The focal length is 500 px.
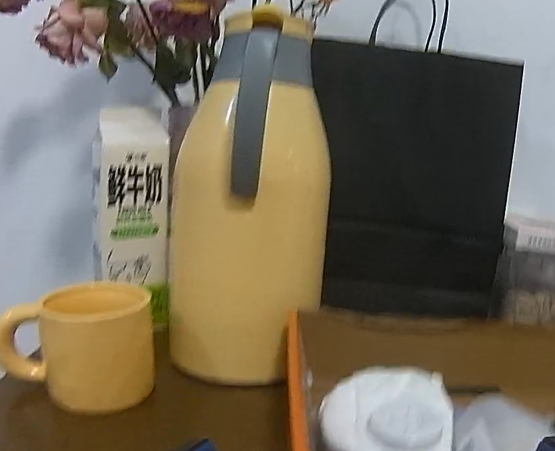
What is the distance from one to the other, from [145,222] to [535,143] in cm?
48.8

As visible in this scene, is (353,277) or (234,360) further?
(353,277)

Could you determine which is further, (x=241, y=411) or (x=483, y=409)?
(x=241, y=411)

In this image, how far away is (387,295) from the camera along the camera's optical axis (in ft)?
1.723

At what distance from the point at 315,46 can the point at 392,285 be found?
0.274 metres

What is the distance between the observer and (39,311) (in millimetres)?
345

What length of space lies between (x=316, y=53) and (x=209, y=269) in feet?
0.880

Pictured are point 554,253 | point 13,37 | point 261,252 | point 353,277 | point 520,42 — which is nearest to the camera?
point 261,252

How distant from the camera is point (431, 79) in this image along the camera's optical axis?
19.62 inches

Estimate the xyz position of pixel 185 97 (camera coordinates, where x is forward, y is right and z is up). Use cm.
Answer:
(54.3, -10.6, 14.4)

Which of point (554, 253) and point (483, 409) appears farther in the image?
point (554, 253)

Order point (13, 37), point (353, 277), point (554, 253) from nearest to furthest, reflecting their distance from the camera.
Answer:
point (554, 253) < point (353, 277) < point (13, 37)

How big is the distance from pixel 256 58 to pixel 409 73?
23.0cm

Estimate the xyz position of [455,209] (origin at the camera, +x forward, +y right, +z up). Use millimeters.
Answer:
(503, 186, 20)

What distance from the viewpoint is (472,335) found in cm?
39.0

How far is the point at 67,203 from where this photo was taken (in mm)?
686

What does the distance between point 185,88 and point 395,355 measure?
1.199ft

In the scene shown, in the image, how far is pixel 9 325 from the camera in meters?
0.356

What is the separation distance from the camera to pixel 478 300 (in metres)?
0.508

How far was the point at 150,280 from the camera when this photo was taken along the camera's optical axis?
51.2 centimetres

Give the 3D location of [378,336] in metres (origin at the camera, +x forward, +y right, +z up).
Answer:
(0.392, 0.082, -0.090)

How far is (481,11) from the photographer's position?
57.8cm

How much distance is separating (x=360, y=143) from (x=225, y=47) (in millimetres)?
186
